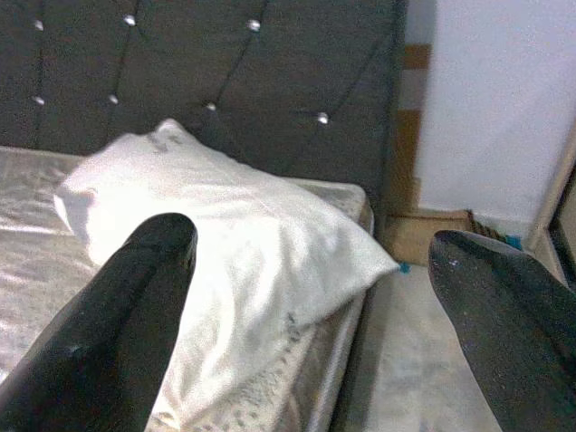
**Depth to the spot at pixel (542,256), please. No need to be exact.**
around 104 cm

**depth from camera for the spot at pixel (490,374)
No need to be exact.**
around 8 cm

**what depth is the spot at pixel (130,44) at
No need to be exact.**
around 84 cm

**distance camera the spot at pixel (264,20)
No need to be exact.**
around 72 cm

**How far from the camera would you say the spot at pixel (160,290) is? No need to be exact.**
around 7 cm

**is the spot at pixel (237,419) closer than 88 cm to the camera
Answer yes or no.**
yes

